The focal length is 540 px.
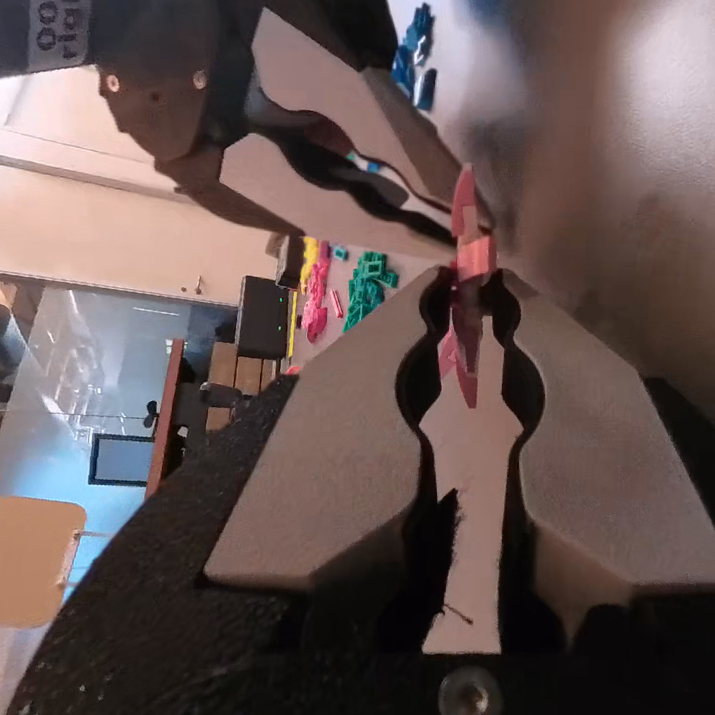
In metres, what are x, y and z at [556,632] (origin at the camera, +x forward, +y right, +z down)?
(0.129, 0.051, 0.068)

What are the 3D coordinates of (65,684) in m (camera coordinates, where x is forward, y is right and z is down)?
(0.063, -0.028, 0.032)

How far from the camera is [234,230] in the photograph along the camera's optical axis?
4905 millimetres

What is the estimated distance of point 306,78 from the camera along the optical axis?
0.594 feet

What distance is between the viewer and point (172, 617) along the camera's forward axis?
0.067 meters

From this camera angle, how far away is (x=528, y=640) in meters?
0.140

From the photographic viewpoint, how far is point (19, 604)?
5.101 feet

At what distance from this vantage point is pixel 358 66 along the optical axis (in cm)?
17.1

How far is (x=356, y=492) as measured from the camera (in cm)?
7.7

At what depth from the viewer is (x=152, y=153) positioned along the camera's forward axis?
0.731 feet

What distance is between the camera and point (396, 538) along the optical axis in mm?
71
